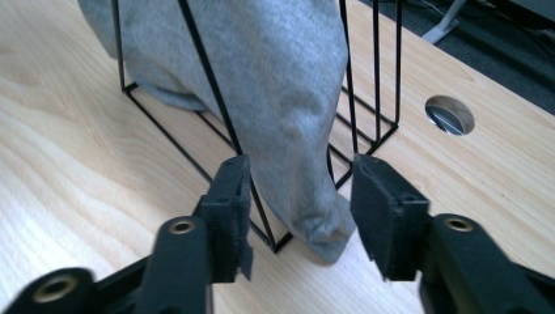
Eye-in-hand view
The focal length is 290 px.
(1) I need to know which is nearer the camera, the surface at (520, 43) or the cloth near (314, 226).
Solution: cloth near (314, 226)
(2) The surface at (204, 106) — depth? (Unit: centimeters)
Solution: 24.3
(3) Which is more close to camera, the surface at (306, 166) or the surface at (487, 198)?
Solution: surface at (306, 166)
